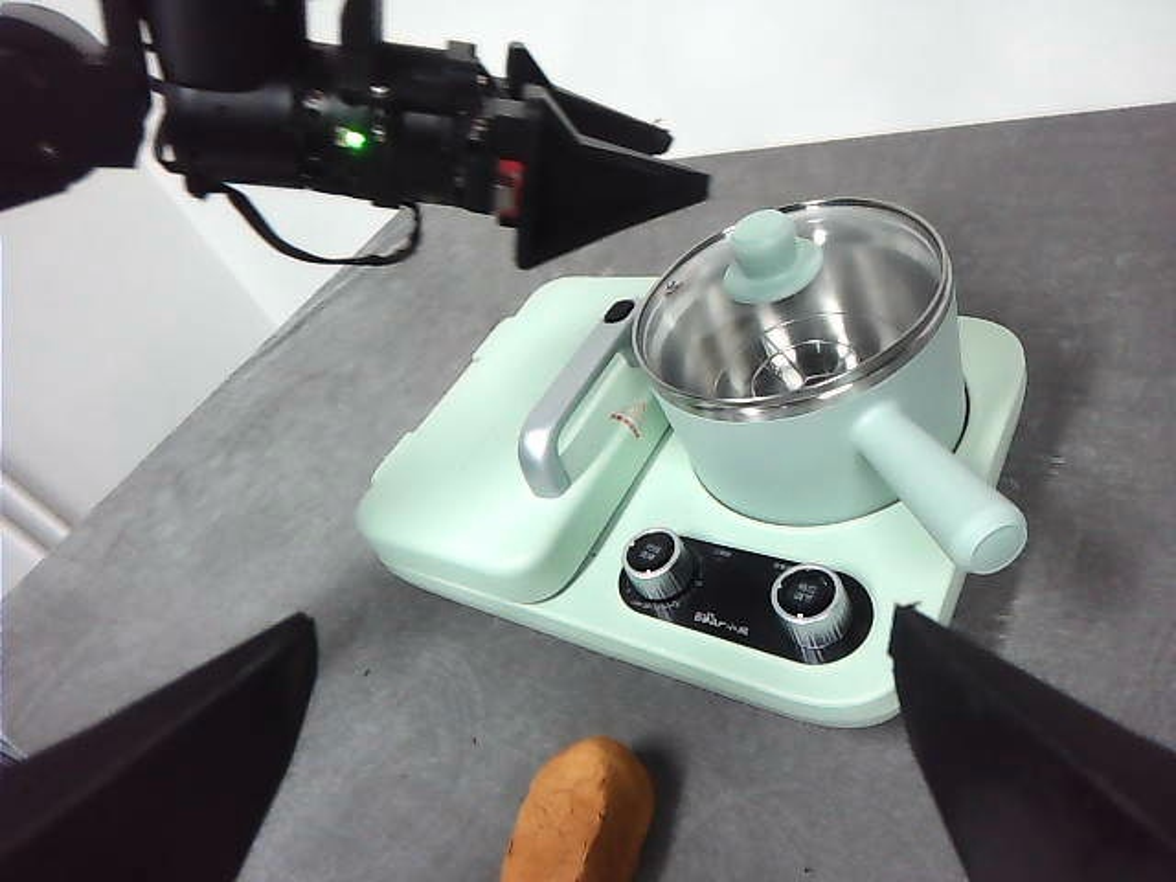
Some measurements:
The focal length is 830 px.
Answer true or false: the lid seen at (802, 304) would be the shorter one if set beside the mint-green knob.
=> false
Hit the lid sideways toward the farthest side edge of the frame. Which way is that, right or left?
=> left
With the lid in the right hand and the mint-green knob in the left, each pinched across its width, which hand has the smaller gap between its fingers, left arm or right arm?
=> left arm
If the robot exchanged the positions of the potato and the lid, would the lid appear on the right or left of the potato?
=> left
To set a block down between the potato and the mint-green knob in the image, which side of the potato should it go on, right or left?
=> right
Of the two upright gridlines in a rule-of-thirds overlay, which one, left or right, is closer to the mint-green knob?
=> right
